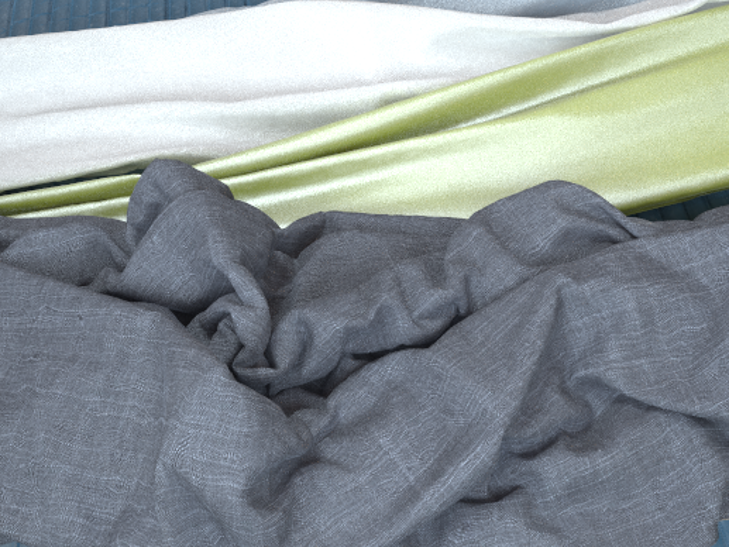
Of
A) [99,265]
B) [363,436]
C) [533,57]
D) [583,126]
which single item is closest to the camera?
[363,436]

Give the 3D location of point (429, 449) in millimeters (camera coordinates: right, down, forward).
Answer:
(54, 139, 1027)

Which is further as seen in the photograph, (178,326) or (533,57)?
(533,57)

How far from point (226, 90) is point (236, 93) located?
0.05ft

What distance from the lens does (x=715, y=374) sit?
1.04 m

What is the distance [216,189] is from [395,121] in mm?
263

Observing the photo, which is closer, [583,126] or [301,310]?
[301,310]

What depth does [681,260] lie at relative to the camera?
1.11 meters

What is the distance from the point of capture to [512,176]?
4.19 feet

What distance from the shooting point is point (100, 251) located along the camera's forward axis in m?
1.21

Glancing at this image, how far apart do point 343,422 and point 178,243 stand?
22 centimetres

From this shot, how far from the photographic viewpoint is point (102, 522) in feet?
3.36

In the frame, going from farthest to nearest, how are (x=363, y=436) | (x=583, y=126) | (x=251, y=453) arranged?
1. (x=583, y=126)
2. (x=363, y=436)
3. (x=251, y=453)

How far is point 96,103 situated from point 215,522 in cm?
66

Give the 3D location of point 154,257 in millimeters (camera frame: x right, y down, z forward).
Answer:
(-187, -17, 1130)

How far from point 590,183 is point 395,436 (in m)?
0.37

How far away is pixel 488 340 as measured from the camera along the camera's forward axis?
107 centimetres

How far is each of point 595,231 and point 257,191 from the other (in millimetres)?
372

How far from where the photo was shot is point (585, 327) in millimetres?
1084

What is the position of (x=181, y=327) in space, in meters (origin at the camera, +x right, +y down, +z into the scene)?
(-0.15, 0.04, 1.05)

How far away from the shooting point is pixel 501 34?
4.63 feet

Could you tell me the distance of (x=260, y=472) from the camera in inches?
37.8
